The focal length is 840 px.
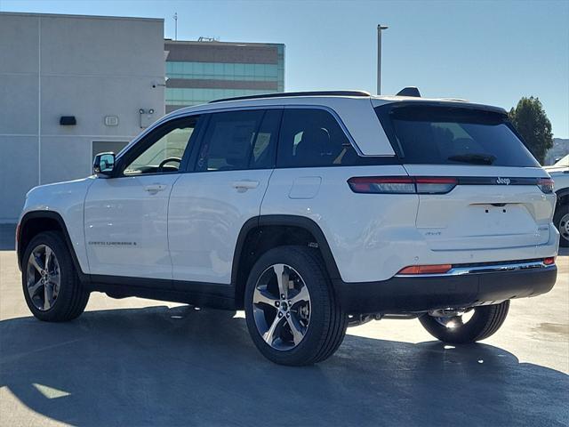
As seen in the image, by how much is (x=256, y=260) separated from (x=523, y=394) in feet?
7.03

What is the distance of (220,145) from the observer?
660cm

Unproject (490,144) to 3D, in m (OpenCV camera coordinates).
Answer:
(1.46, -0.49, 5.93)

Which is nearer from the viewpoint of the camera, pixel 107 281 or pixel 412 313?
pixel 412 313

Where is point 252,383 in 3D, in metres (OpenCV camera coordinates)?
(-0.21, 1.12, 5.49)

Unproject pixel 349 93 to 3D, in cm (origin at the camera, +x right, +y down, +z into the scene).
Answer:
(47, -86, 598)

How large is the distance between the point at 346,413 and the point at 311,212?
4.66 ft

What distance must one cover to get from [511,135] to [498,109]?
0.21m

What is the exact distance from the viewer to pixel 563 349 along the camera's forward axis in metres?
6.78

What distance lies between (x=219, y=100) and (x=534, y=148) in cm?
6523

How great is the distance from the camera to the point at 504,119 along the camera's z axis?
623cm

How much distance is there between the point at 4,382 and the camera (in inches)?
220

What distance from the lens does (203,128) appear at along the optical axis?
676 centimetres

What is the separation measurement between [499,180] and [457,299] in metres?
0.87

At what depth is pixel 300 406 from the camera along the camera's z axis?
16.3 ft

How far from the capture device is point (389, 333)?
749 centimetres

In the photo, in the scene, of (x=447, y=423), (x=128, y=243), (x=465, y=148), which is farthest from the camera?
(x=128, y=243)

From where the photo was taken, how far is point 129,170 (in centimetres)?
729

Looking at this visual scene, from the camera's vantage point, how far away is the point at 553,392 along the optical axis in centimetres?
538

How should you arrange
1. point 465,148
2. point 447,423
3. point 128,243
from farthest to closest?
1. point 128,243
2. point 465,148
3. point 447,423

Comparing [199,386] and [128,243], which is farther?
[128,243]

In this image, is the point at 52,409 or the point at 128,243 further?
the point at 128,243

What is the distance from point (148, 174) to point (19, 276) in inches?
215
